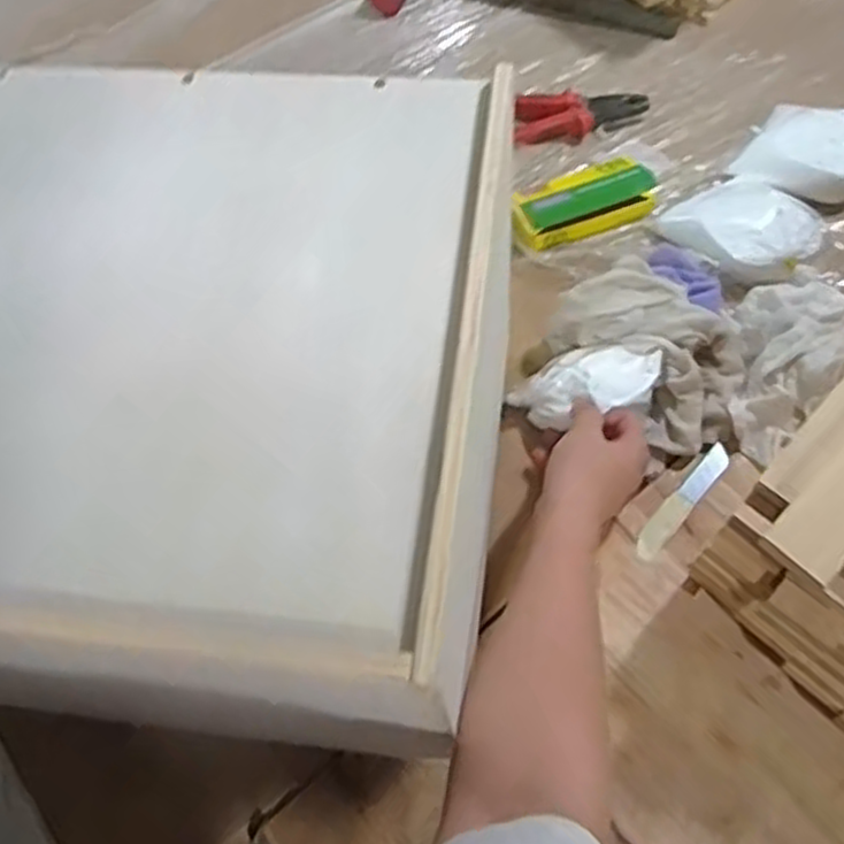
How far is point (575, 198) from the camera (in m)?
0.776
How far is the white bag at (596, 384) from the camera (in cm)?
67.0
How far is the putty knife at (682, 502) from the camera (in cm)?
64.8
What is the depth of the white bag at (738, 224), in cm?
75.2
